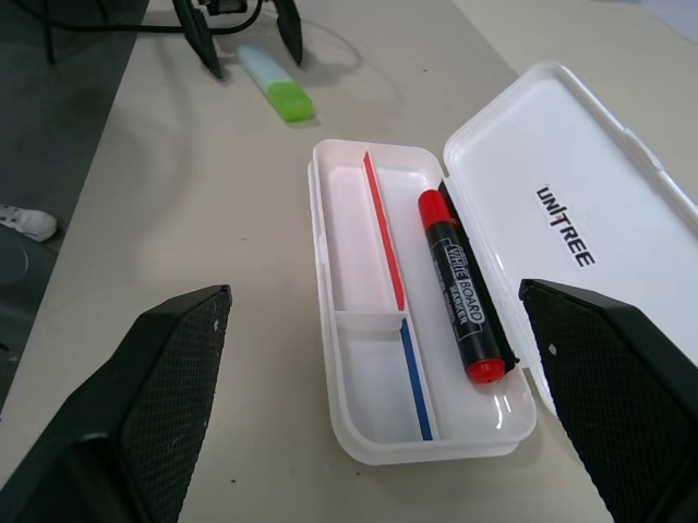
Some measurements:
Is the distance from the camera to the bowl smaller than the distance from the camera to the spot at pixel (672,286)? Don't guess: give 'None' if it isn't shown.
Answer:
None
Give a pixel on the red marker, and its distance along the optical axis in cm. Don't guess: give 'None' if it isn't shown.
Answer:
(461,289), 22.5 cm
